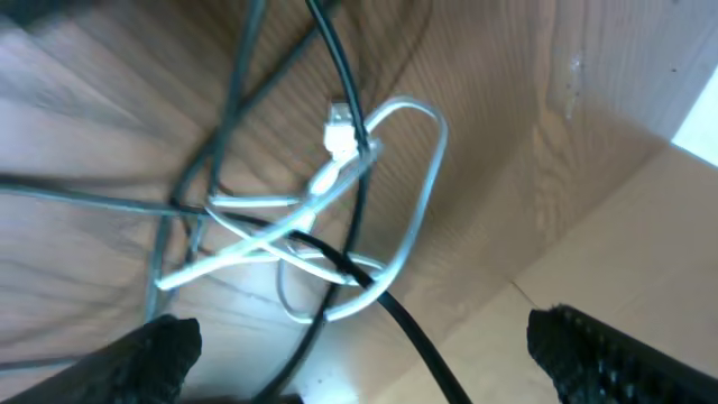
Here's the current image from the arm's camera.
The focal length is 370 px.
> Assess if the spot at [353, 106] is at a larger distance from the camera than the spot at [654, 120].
No.
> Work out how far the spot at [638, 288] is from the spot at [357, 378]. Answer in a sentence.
The spot at [638, 288] and the spot at [357, 378] sit about 52.0 centimetres from each other.
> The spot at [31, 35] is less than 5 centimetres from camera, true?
No.
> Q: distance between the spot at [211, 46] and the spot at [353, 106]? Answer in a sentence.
The direct distance between the spot at [211, 46] and the spot at [353, 106] works out to 7.0 centimetres.
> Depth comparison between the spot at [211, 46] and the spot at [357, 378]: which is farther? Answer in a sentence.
From the camera's viewpoint, the farther of the spot at [211, 46] and the spot at [357, 378] is the spot at [357, 378].
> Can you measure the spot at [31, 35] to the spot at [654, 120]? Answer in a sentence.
Taking depth into account, the spot at [31, 35] and the spot at [654, 120] are 67.8 centimetres apart.
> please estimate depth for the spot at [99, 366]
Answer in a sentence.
From where the picture was taken, the spot at [99, 366] is about 6.5 centimetres away.
